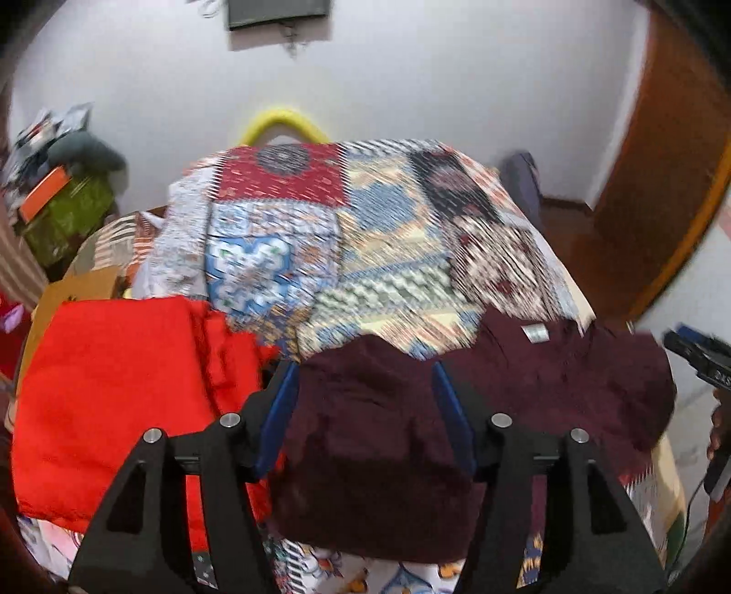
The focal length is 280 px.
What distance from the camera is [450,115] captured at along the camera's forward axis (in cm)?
108.7

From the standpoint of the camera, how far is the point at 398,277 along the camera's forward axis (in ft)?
1.318

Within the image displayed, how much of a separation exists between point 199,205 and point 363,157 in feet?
1.140

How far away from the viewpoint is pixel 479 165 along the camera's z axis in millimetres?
617

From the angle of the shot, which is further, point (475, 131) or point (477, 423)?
point (475, 131)

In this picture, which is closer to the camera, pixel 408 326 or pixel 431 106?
pixel 408 326

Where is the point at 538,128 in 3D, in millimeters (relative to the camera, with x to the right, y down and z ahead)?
(950, -919, 1129)

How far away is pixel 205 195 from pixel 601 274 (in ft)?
5.994

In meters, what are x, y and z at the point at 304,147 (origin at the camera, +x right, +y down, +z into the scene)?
(-0.124, -0.301, 0.508)

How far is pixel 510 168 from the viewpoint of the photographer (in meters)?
1.199

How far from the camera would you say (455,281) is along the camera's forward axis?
39.3 centimetres

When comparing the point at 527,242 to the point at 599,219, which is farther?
the point at 599,219

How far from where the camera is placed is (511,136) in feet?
3.875

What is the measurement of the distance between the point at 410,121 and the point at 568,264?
1.097 m

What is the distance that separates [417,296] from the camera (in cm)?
37.6

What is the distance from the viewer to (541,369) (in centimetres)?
28.0

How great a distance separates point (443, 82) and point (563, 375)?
4.070 ft

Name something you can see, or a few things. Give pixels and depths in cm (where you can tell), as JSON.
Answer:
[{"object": "bright red cloth", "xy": [114, 393]}, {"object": "multicoloured patchwork-print bedsheet", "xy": [366, 238], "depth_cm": 46.2}]
